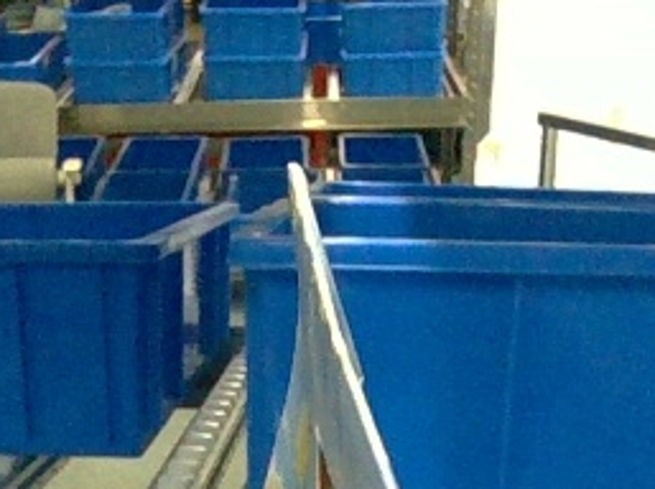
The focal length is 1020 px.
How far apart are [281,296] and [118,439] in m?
0.334

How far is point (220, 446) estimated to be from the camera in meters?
0.836

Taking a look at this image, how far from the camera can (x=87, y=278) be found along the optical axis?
0.737 metres

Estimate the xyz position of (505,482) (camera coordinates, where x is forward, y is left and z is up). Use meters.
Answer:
(0.499, -0.087, -0.117)

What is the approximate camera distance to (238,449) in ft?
2.997

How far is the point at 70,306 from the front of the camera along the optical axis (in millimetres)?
741

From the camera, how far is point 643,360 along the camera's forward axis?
490mm

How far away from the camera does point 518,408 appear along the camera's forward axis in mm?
493

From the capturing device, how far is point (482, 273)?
19.04 inches

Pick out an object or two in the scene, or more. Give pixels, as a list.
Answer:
- paper bag (314,368)

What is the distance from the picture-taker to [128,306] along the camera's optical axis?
2.433ft

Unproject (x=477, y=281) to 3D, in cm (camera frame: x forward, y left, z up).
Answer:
(48.5, -7.0, -1.8)
